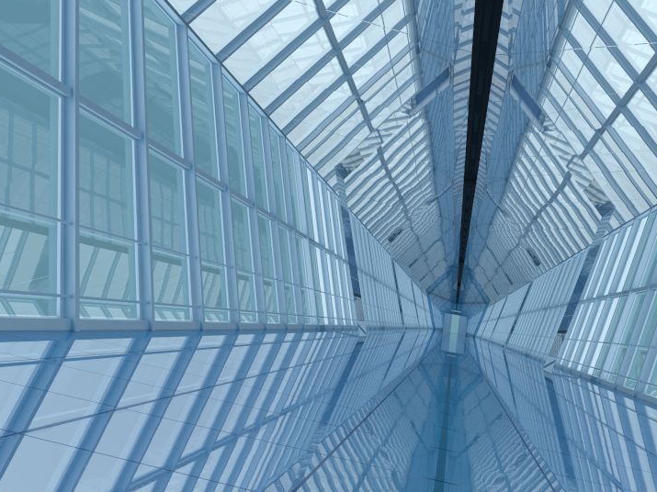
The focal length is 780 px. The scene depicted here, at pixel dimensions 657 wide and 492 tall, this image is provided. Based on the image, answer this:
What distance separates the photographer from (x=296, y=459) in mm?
3634

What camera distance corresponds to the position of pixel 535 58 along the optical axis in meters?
8.75

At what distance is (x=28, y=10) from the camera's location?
3975 centimetres

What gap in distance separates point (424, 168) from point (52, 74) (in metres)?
26.4

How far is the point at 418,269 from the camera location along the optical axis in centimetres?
5897

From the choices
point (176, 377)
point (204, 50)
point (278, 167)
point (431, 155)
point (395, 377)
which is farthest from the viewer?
point (278, 167)

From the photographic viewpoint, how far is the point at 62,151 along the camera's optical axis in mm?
7787

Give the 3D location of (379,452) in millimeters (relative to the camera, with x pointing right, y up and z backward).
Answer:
(241, -957, -4230)

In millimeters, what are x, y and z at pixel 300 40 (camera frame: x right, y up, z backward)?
(-392, 2818, -10658)

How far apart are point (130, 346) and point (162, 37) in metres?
31.4

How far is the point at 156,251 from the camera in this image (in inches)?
1153

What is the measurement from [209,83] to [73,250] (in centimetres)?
2741

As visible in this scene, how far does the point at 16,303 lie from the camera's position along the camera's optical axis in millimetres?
34129

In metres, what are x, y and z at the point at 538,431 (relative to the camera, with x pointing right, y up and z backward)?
(1.58, -1.34, -6.59)

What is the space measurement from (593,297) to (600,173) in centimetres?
556

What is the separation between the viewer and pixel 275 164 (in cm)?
3447

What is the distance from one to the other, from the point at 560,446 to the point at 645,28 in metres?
4.37

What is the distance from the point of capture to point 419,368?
12.1m

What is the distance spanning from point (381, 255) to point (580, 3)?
112 feet

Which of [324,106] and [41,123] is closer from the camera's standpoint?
[324,106]

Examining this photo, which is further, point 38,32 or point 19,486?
point 38,32

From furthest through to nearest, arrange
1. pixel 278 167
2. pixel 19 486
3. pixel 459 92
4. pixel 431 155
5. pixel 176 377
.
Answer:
pixel 278 167, pixel 431 155, pixel 459 92, pixel 176 377, pixel 19 486

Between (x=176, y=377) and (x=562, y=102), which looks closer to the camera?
(x=176, y=377)
